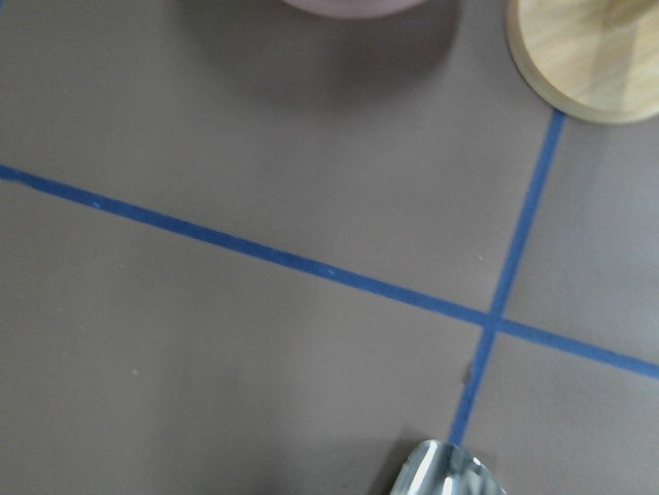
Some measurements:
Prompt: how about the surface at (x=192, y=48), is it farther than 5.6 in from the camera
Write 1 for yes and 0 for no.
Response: 1

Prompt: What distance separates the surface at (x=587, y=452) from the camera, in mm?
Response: 330

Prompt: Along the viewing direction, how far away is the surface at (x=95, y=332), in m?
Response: 0.326

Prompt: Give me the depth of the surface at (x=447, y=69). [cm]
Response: 33.6

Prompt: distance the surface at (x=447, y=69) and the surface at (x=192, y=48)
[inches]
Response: 7.1

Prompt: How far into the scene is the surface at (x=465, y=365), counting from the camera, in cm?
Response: 33.0

